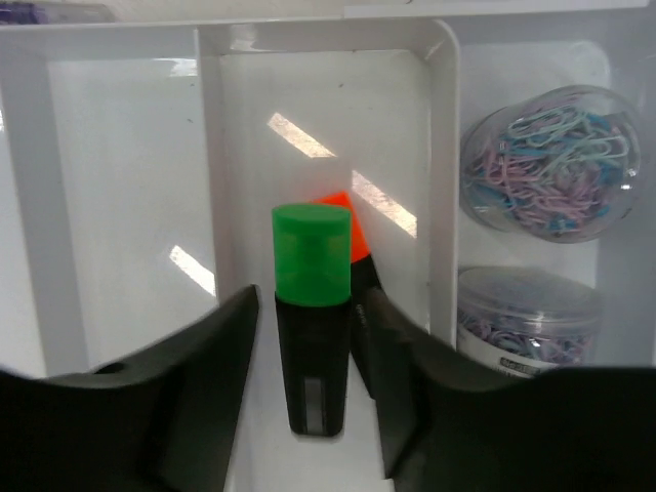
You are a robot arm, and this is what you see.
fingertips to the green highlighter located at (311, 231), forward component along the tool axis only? about 0.8 centimeters
